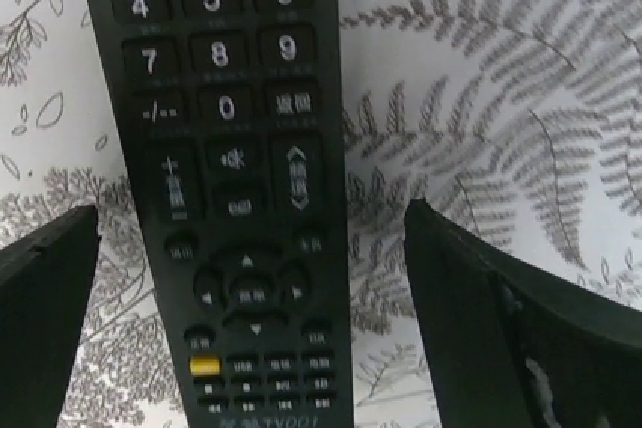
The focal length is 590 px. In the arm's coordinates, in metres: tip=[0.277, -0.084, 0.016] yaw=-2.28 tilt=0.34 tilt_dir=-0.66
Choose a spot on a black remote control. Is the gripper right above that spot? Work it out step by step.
Black remote control: pixel (219, 77)
Spot straight below the gripper: (251, 219)
Offset right in the picture ≈ -0.006 m
Offset up in the picture ≈ 0.044 m
Picture right, in the arm's axes = (cos(yaw), sin(yaw)) = (cos(-2.28), sin(-2.28)) = (-0.651, -0.759)
Picture up, in the arm's axes = (-sin(yaw), cos(yaw)) = (0.759, -0.651)
Move = offset right · picture right + offset up · picture up = -0.006 · (-0.651, -0.759) + 0.044 · (0.759, -0.651) = (0.037, -0.024) m
New position = tip + move = (0.277, -0.084) + (0.037, -0.024) = (0.314, -0.108) m
Distance to move = √(0.037² + (-0.024)²) = 0.044 m
Lined up (within 0.02 m)? 0.044 ≥ 0.02, so no
